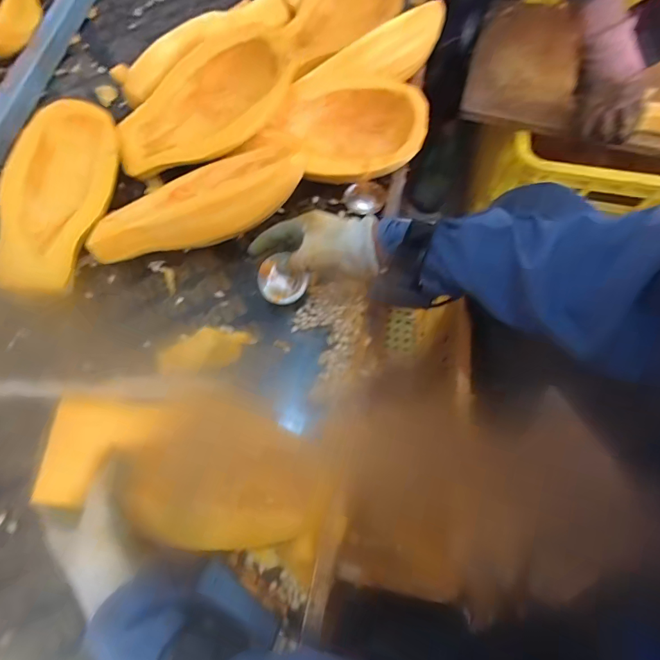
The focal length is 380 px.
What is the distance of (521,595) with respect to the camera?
2.152 ft

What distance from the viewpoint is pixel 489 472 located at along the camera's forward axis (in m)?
0.769

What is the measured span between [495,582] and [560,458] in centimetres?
26.9

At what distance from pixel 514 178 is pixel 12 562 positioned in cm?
92.9

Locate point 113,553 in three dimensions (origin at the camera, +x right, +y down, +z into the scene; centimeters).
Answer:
(-15.5, 16.0, 25.6)

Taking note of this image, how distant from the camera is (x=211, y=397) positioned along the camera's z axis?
1.494 ft

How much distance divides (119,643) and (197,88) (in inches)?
26.04

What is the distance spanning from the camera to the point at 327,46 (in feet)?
2.340

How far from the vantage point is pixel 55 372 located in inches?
18.47

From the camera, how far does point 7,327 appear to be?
1.609 feet

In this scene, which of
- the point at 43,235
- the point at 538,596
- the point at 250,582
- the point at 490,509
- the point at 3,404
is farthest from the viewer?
the point at 490,509

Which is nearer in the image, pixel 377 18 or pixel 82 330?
pixel 82 330

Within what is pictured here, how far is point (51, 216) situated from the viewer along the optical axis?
0.540 metres

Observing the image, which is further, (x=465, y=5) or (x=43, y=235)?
(x=465, y=5)

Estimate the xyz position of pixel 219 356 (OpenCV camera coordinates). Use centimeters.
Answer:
(-14.4, 3.4, 47.8)

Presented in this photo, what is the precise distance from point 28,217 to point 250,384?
41.8 cm

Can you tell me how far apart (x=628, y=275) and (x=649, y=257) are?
1.7cm

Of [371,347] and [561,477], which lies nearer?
[371,347]

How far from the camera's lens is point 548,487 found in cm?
75.9

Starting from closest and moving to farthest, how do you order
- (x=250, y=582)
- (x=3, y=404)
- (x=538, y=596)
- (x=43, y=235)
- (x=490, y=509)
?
(x=250, y=582) < (x=3, y=404) < (x=43, y=235) < (x=538, y=596) < (x=490, y=509)

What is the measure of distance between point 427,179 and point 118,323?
0.787 meters

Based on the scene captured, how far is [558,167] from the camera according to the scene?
66.3 cm

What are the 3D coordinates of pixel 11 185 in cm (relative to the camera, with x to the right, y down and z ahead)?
(-46.8, -21.3, 51.7)
